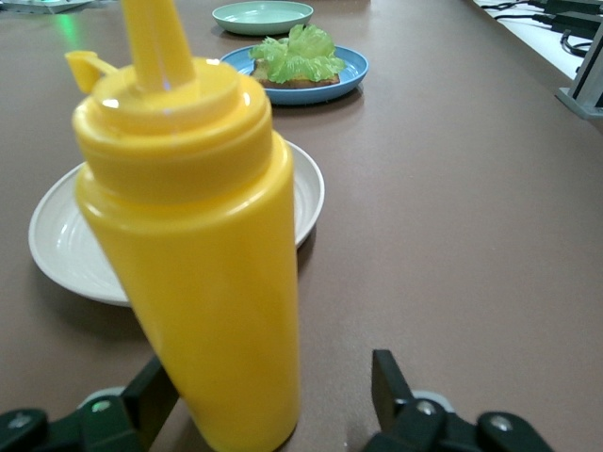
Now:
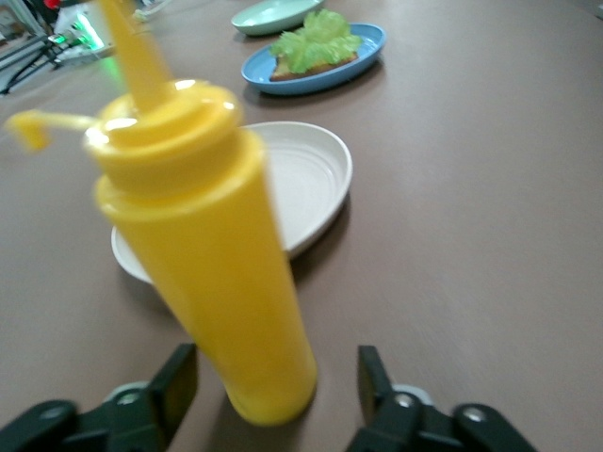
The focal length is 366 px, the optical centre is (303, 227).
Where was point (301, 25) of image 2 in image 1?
[286, 35]
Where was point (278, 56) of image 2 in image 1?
[257, 60]
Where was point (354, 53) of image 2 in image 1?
[336, 75]
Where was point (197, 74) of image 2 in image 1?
hidden
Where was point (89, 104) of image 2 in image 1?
[33, 61]
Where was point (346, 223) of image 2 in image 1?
[308, 253]
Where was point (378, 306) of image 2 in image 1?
[334, 354]
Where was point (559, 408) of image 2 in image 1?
out of view
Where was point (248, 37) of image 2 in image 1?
[226, 33]
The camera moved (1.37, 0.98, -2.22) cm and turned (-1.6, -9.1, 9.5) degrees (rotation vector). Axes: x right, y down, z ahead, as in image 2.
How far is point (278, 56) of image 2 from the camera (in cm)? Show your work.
Match in image 1: (257, 60)
Lens distortion: small
Without the rotation = (257, 60) rotated by (1.6, 9.1, -9.5) degrees = (287, 55)
Parallax in x = 287 − 278 = 9 px, too small to triangulate
Depth ≈ 49.1 cm
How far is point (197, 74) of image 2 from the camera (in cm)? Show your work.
Match in image 1: hidden, so can't triangulate
Depth ≈ 61.5 cm
